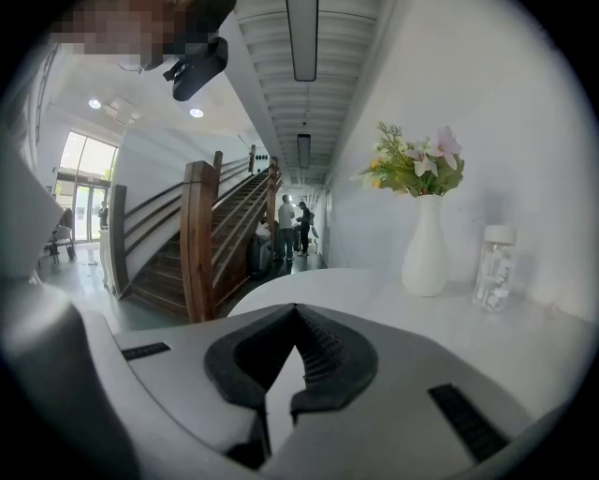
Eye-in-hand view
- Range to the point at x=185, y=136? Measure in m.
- 1.80 m
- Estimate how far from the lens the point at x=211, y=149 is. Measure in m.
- 2.60 m
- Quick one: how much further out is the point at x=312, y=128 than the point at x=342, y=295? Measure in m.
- 1.80 m
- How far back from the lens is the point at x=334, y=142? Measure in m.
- 2.42 m
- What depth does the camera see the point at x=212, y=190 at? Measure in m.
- 0.89 m
